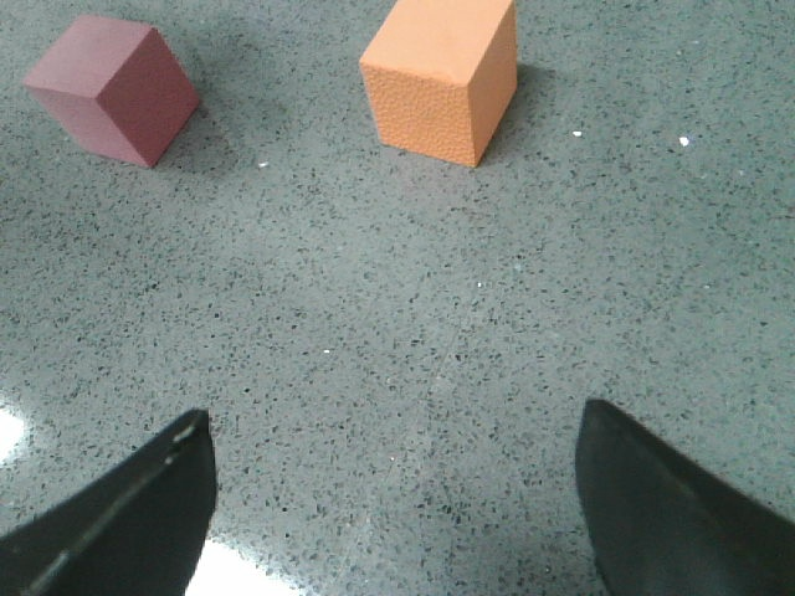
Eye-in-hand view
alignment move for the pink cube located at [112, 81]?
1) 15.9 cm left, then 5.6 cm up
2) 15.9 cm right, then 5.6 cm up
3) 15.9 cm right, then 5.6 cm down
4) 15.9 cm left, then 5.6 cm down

1

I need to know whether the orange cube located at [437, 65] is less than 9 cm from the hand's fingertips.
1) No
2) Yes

1

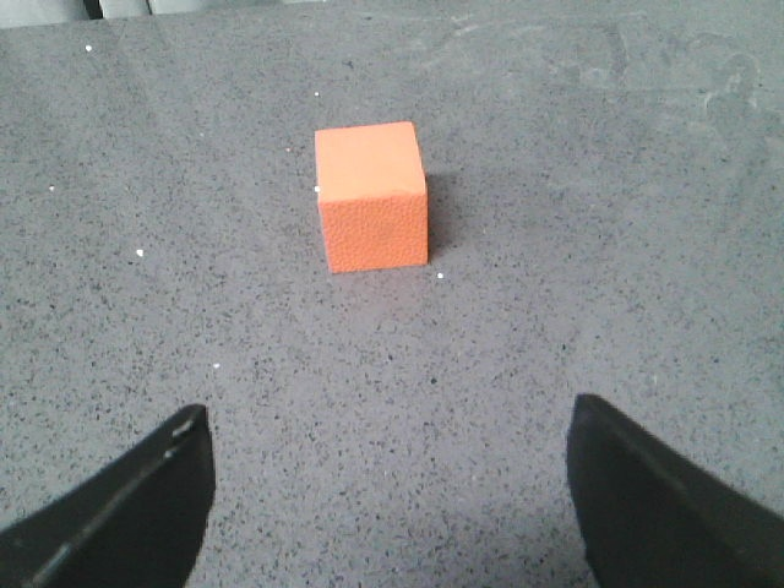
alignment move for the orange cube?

1.5 cm left, then 1.2 cm up

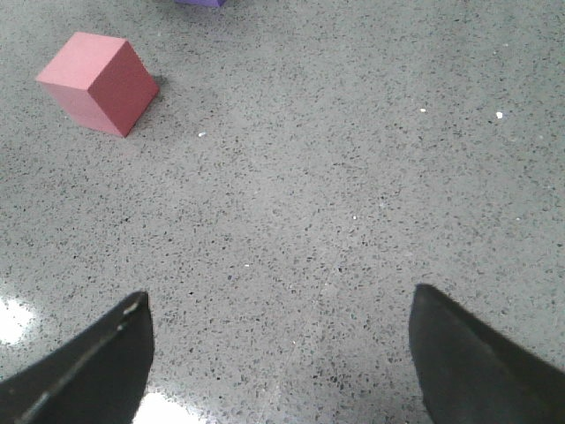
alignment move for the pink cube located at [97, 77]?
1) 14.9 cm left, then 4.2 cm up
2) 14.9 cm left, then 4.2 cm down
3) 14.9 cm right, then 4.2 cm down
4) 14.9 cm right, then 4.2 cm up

1

